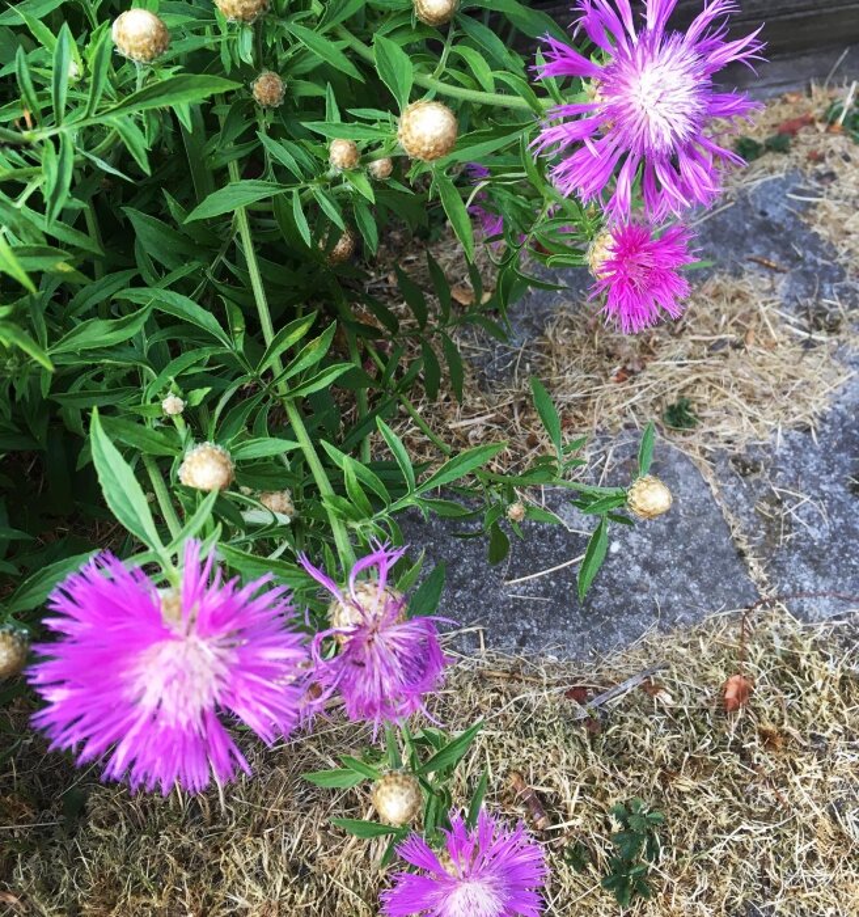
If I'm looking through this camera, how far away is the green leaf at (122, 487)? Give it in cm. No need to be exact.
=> Roughly 35 centimeters.
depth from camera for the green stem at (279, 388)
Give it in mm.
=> Roughly 443 millimeters.
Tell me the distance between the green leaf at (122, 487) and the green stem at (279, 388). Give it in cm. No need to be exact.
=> Roughly 10 centimeters.
